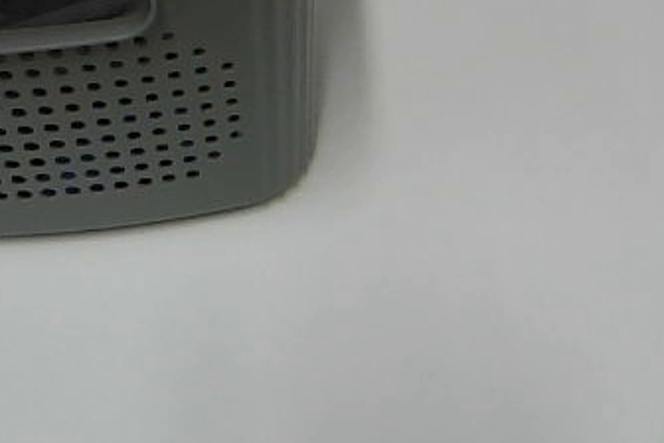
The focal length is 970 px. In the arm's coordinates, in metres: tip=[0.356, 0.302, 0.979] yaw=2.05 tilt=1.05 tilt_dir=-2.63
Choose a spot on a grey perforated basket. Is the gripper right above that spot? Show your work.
Grey perforated basket: pixel (48, 119)
Spot straight below the gripper: below the image
Error right in the image ≈ -0.102 m
Error up in the image ≈ 0.197 m
Image right, in the arm's axes = (cos(yaw), sin(yaw)) = (cos(2.05), sin(2.05)) = (-0.461, 0.887)
Image up, in the arm's axes = (-sin(yaw), cos(yaw)) = (-0.887, -0.461)
Move = error right × image right + error up × image up = -0.102 × (-0.461, 0.887) + 0.197 × (-0.887, -0.461) = (-0.128, -0.181) m
Goal = tip + move = (0.356, 0.302) + (-0.128, -0.181) = (0.228, 0.121) m
Distance to move = √((-0.128)² + (-0.181)²) = 0.222 m
Lined up (within 0.02 m)? 0.222 ≥ 0.02, so no
